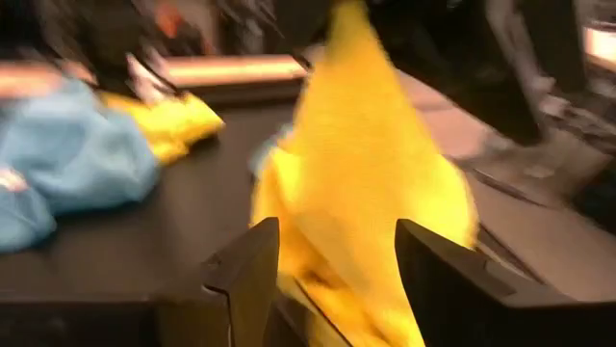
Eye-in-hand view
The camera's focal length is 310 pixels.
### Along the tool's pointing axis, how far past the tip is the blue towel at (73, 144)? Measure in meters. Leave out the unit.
0.233

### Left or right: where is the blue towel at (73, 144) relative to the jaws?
left

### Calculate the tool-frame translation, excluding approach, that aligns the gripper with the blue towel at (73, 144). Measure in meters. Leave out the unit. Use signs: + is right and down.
[-0.270, 0.031]

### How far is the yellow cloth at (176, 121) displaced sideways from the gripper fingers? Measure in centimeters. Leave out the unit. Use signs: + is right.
-19.4

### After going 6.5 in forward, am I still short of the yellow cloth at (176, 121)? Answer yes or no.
Yes.

